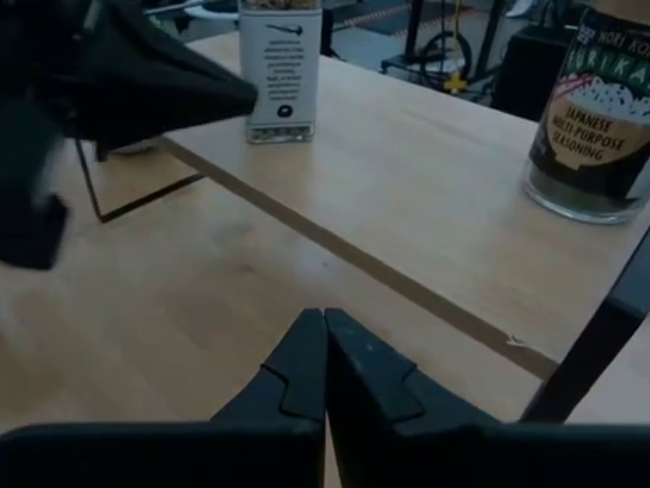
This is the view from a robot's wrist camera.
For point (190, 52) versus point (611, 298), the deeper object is point (190, 52).
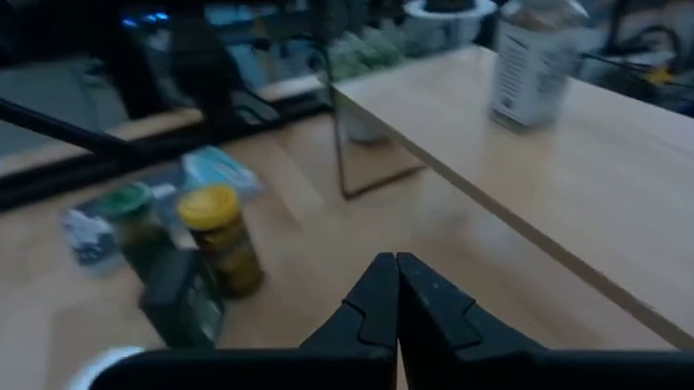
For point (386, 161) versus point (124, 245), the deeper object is point (386, 161).
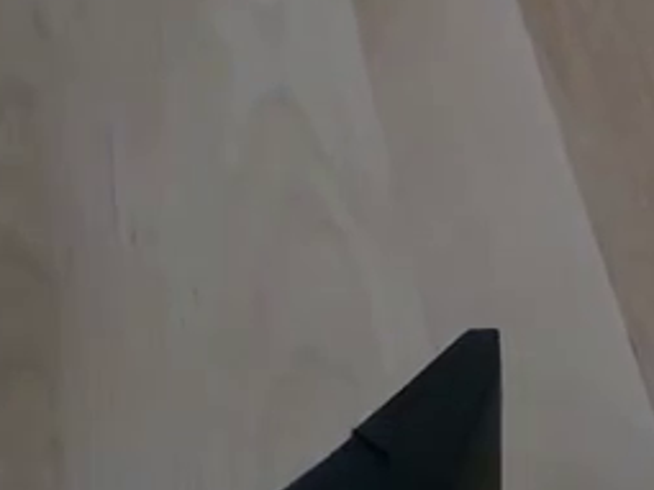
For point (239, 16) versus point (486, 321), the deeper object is point (239, 16).
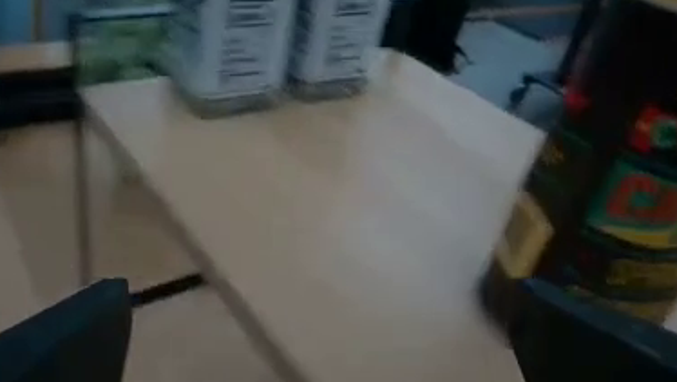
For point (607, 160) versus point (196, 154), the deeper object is point (196, 154).
